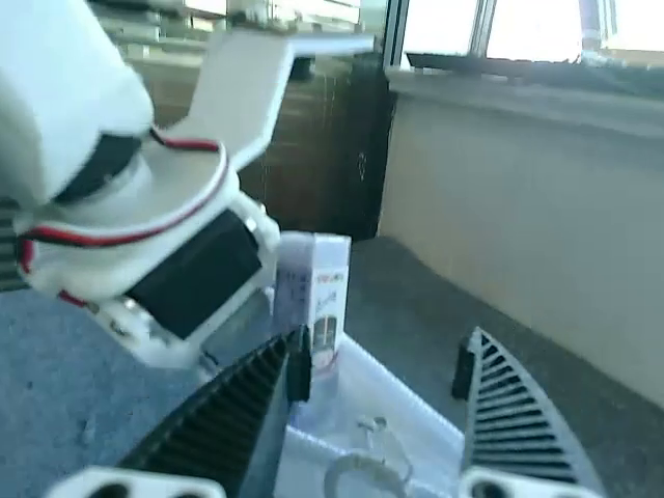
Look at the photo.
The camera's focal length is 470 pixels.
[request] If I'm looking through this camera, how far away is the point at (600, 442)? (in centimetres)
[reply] Its depth is about 37.9 cm.
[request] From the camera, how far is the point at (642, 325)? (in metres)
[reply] It's roughly 0.429 m from the lens.
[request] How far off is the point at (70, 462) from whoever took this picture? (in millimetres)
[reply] Maybe 313 mm.
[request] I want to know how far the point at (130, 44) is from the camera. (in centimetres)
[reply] The depth is 53.8 cm.
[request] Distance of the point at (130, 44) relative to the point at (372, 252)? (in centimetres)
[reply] Roughly 39.7 cm.
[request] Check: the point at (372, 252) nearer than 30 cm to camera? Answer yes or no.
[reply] No
